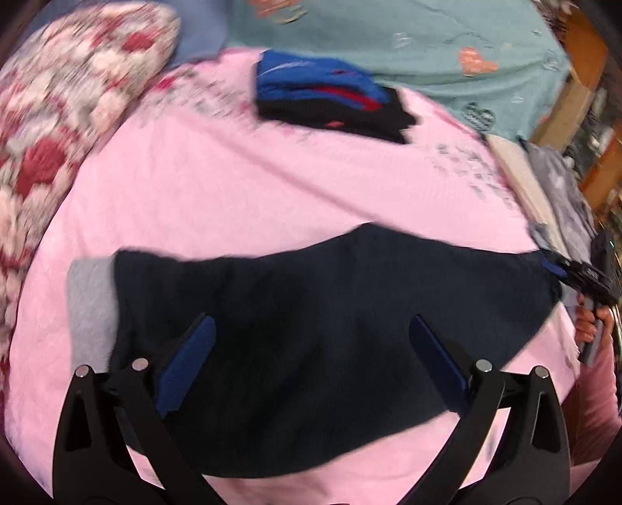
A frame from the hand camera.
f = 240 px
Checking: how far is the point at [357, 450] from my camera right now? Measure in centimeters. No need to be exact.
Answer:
Estimated at 12 centimeters.
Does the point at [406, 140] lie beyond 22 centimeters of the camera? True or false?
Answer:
true
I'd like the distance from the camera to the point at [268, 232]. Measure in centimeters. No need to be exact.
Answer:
22 centimeters or so.
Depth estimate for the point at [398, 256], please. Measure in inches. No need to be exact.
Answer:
Approximately 9 inches.
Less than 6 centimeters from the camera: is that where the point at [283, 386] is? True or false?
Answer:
false
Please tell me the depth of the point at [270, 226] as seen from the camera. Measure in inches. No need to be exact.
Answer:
Depth: 9 inches.
